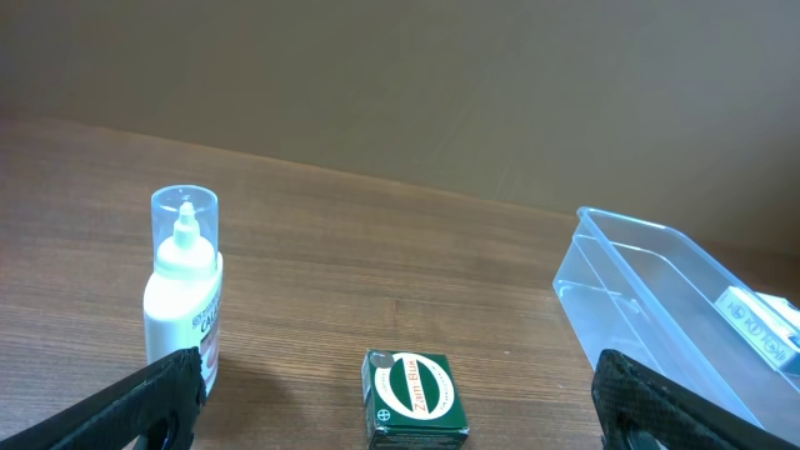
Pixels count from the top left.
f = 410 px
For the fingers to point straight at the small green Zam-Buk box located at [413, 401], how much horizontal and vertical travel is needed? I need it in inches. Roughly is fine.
Right by 0 inches and down by 6 inches

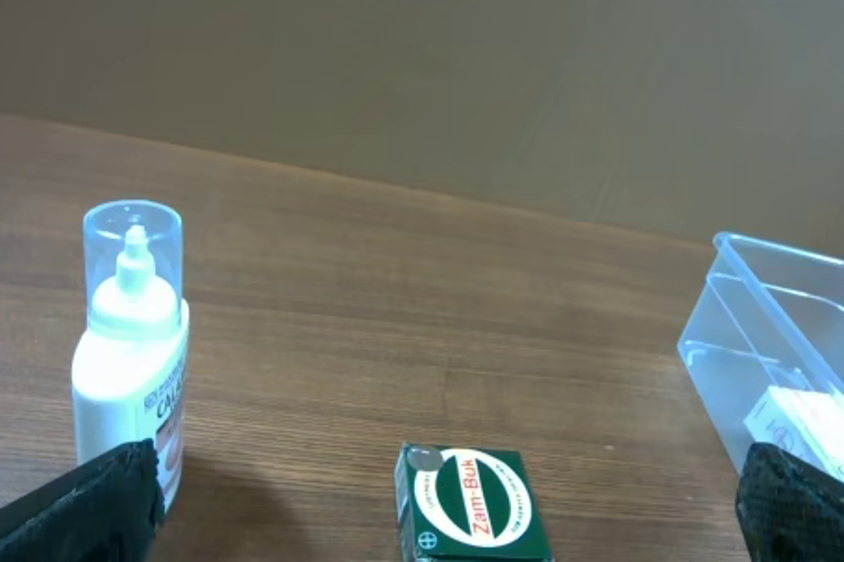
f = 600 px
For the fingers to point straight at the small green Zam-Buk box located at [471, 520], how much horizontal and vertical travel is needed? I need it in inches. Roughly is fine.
Right by 0 inches and down by 6 inches

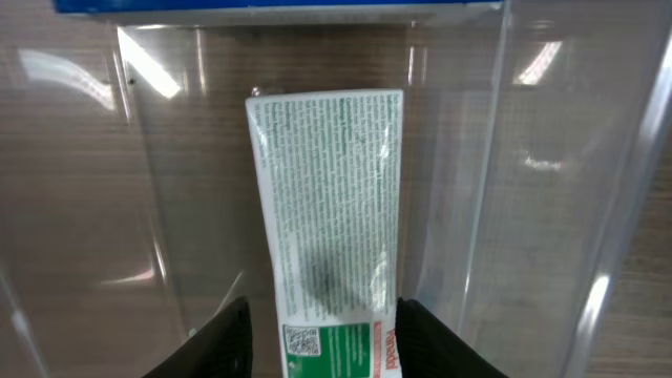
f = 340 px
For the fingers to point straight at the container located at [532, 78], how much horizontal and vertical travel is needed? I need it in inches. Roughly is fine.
Right by 3 inches and up by 2 inches

